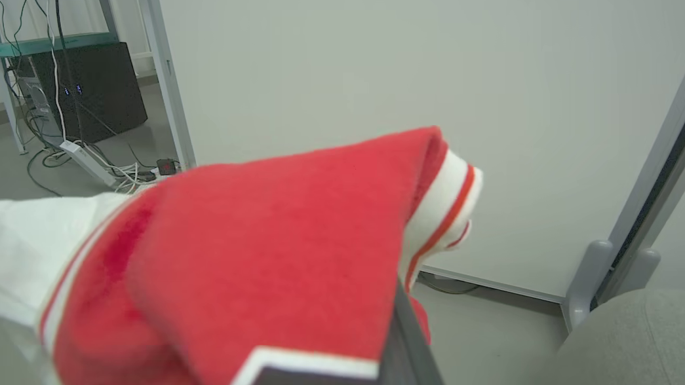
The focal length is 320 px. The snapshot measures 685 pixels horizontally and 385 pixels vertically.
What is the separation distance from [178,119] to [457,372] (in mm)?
867

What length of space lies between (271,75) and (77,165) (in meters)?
1.281

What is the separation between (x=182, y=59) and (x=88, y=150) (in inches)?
26.74

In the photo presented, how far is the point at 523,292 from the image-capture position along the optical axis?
68.9cm

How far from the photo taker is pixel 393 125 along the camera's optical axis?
2.044 feet

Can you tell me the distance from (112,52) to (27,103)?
0.491 m

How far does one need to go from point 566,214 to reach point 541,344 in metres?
0.290

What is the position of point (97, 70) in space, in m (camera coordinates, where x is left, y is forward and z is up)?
(1.287, 1.699, 0.644)

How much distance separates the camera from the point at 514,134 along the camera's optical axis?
55.0 centimetres

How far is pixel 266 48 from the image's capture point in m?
0.649

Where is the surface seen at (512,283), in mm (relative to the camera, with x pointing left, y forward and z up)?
(-377, 689, -204)

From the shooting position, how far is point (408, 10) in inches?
20.69

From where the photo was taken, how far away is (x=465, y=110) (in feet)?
1.846

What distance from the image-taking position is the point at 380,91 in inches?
23.78

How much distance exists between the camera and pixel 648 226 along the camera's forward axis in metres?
0.533

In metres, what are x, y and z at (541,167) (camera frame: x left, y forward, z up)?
(-0.355, 0.557, 0.045)

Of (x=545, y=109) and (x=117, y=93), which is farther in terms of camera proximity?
(x=117, y=93)

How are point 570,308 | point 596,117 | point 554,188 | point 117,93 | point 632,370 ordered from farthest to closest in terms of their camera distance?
point 117,93
point 570,308
point 554,188
point 596,117
point 632,370

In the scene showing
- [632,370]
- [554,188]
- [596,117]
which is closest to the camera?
[632,370]

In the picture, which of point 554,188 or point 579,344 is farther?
point 554,188

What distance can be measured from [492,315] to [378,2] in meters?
0.691

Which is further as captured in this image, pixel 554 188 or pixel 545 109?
pixel 554 188

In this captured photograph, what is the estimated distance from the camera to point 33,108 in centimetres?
152.5
